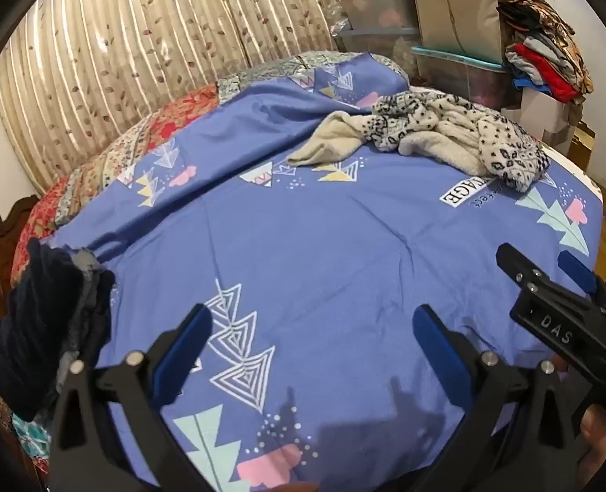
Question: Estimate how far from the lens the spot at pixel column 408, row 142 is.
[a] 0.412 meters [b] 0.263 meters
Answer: a

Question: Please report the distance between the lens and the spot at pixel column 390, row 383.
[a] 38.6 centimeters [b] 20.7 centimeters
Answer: b

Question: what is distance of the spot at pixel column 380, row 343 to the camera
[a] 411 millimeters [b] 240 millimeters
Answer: b

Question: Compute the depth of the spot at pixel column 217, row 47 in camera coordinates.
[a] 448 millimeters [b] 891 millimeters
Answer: b

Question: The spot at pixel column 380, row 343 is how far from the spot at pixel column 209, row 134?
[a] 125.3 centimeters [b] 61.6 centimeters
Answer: b

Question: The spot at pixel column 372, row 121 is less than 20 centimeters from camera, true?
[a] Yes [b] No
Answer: b

